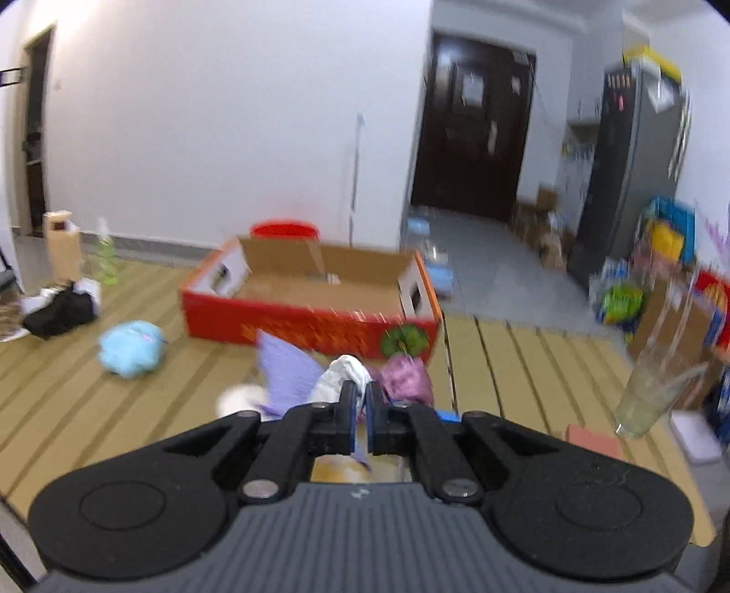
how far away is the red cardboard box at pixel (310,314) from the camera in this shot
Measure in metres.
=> 0.40 meters, roughly.
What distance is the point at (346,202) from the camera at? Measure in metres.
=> I'd say 1.59 meters.
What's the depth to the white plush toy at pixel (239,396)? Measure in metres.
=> Estimated at 0.30 meters.
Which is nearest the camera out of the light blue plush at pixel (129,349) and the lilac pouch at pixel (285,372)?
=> The lilac pouch is closer to the camera.
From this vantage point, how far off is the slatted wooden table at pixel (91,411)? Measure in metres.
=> Roughly 0.28 meters.
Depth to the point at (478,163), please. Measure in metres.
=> Looks like 3.45 meters.
